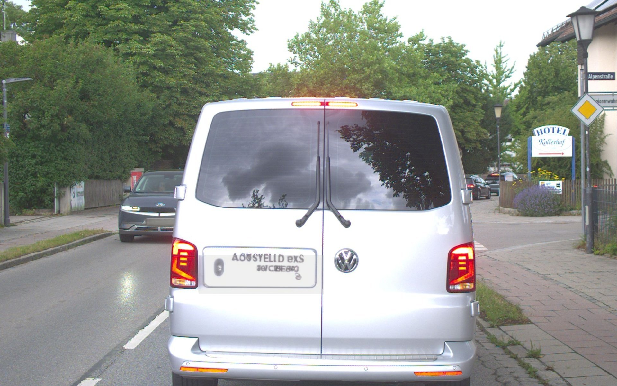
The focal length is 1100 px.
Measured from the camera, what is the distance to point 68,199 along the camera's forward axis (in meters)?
35.9

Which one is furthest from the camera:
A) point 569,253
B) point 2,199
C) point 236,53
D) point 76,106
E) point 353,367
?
point 236,53

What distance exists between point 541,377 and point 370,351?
107 inches

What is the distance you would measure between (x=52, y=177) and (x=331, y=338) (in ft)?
99.3

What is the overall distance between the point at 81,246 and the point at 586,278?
11.1 meters

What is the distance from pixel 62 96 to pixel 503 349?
2642cm

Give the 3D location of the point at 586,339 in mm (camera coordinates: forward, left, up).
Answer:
(9978, -2537, -1356)

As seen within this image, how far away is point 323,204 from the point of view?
20.0 feet

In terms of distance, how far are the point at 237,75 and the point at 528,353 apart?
43.2 metres

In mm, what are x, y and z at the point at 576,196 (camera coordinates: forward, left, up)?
(33973, -8342, -216)

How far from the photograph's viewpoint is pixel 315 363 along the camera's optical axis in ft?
20.2

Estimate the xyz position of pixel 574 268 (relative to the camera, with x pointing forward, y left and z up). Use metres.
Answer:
(16.34, -3.98, -1.16)

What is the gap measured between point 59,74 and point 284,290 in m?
30.2

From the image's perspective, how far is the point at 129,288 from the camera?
1462 centimetres

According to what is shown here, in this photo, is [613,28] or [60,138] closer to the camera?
[60,138]

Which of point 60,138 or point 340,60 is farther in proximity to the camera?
point 340,60

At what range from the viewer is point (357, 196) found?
20.4 ft

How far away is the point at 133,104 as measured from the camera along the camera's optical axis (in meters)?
40.2

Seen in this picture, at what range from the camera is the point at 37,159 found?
116 feet

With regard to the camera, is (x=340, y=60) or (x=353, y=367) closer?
(x=353, y=367)

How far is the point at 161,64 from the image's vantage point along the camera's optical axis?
153ft

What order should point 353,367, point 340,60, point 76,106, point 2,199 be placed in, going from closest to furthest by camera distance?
point 353,367 → point 2,199 → point 76,106 → point 340,60

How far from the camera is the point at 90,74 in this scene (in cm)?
3531
